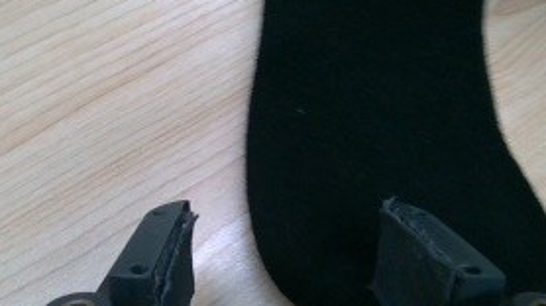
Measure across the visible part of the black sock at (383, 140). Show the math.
Actual span ≈ 8.9 cm
Opposite edges: (248, 170), (495, 116)
Span in pixels = sqrt((495 - 248)^2 + (170 - 116)^2) = 253 px
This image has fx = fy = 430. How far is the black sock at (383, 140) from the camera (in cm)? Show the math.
Distance = focal length * actual span / span in pixels = 430 * 8.9 / 253 = 15.1 cm
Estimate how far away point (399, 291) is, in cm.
8.6
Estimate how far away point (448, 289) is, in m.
0.070
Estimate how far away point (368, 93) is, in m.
0.147
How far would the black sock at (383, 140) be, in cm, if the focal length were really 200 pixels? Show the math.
Distance = focal length * actual span / span in pixels = 200 * 8.9 / 253 = 7.0 cm
